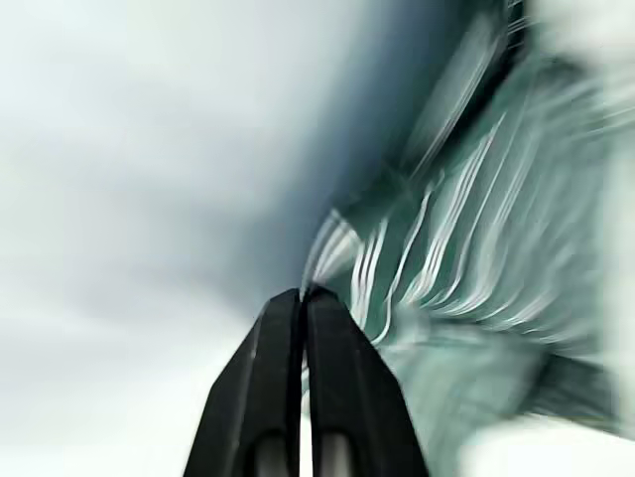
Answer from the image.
[request] which one closer to camera, the spot at pixel [280, 310] or the spot at pixel [575, 105]?
[reply] spot at pixel [280, 310]
[request] What depth does the camera see the spot at pixel [465, 365] at (meters)? Number only.
[reply] 0.169
[request] Taking depth into account, what's the distance between the spot at pixel [610, 137] and the spot at pixel [280, 310] (meters)? Number only.
[reply] 0.149
[request] What's the as-the-crow-flies distance from the spot at pixel [623, 225] to the spot at pixel [465, 365] (meters)? Number only.
[reply] 0.099
